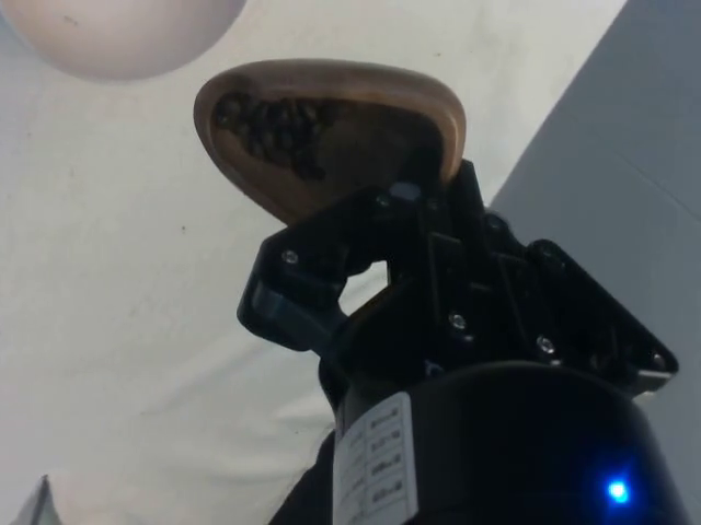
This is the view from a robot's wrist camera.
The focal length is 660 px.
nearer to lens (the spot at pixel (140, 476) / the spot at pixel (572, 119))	The spot at pixel (140, 476).
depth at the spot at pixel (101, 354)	0.552 m.
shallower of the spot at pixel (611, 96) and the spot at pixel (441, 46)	The spot at pixel (441, 46).
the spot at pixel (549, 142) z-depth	1.413 m.
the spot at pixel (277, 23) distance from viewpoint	0.418 m.
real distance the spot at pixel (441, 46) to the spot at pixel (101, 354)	0.369 m.
